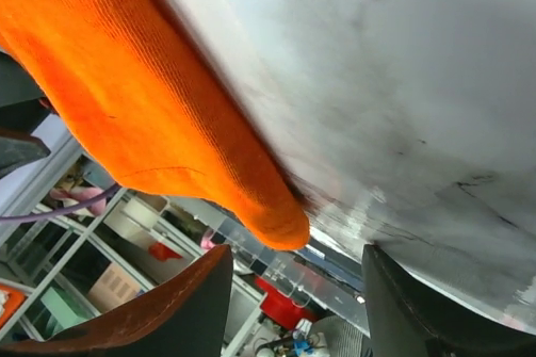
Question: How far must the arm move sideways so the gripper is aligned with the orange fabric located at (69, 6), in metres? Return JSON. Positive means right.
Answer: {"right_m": -0.041}

